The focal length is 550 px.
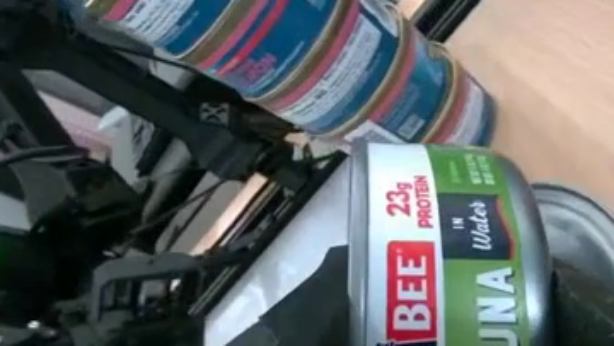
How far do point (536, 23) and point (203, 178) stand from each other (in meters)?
0.81

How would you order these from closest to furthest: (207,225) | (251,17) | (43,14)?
(251,17) → (43,14) → (207,225)

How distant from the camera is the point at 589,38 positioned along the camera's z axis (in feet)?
0.95

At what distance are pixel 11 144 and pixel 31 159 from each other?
0.04 m

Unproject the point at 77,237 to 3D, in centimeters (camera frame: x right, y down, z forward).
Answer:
(-15.9, 4.6, 41.5)

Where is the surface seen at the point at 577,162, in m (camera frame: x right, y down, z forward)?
(0.136, -0.005, 0.261)

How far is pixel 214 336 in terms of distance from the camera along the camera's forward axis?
0.81 m

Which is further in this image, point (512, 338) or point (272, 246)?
point (272, 246)

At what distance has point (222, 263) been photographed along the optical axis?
0.79 metres

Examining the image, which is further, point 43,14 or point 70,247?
point 43,14

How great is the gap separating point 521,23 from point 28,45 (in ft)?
1.51

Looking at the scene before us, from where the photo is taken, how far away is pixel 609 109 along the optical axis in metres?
0.26

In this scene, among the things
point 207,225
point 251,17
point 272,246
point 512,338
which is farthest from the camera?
point 207,225

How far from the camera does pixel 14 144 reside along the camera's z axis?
1.553ft

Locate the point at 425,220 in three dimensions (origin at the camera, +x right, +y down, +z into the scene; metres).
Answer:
(0.019, 0.008, 0.087)

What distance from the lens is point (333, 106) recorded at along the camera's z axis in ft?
0.91

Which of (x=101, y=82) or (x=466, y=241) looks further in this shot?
(x=101, y=82)

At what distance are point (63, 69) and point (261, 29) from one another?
0.42 m

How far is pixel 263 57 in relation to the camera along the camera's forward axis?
25.6 cm

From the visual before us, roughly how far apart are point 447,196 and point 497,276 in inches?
0.62

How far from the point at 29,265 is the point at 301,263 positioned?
0.37 m

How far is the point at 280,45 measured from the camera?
25.3cm

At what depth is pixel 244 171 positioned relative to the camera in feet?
2.29
